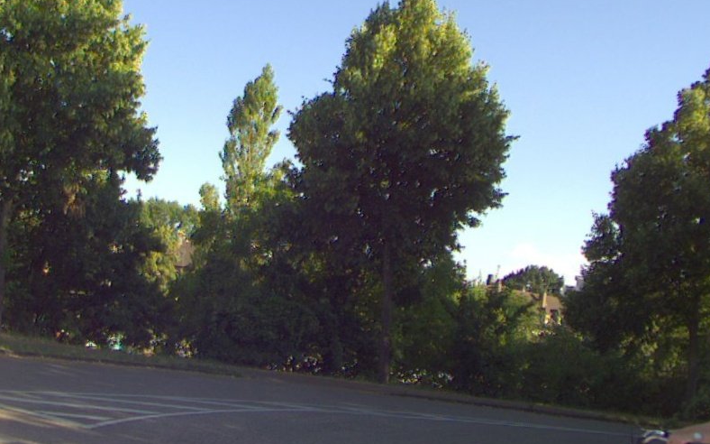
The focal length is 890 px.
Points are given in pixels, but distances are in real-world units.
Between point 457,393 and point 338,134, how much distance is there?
348 inches

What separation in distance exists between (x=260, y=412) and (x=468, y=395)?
1586 centimetres

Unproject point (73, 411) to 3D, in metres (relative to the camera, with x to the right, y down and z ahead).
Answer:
(-3.76, 2.42, 11.38)

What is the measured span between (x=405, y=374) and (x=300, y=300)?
4.53 m

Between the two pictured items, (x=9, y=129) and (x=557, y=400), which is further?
(x=557, y=400)

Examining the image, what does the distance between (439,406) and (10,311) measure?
14.3 metres

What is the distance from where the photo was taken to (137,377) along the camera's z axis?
1790cm

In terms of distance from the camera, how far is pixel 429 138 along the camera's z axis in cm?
2609

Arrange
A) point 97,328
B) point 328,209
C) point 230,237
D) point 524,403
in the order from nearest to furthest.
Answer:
point 328,209, point 524,403, point 97,328, point 230,237

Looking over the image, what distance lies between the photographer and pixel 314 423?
14.8 m

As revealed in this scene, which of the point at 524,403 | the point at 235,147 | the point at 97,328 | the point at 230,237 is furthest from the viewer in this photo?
the point at 235,147

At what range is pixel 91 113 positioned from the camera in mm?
21222

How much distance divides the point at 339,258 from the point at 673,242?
1160cm

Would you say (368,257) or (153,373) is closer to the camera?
(153,373)

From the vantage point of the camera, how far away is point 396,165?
28.8m

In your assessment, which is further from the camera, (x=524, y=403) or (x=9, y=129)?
(x=524, y=403)

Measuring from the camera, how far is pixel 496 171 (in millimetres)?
30174

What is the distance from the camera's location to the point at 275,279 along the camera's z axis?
1110 inches

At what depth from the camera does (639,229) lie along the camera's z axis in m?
32.4

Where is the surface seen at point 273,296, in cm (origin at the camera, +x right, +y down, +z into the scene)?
(-253, 219, 2739)

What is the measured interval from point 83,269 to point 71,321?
278 centimetres

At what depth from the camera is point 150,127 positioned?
85.4 ft

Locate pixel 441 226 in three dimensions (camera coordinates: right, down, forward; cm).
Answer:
(280, 20, 3123)
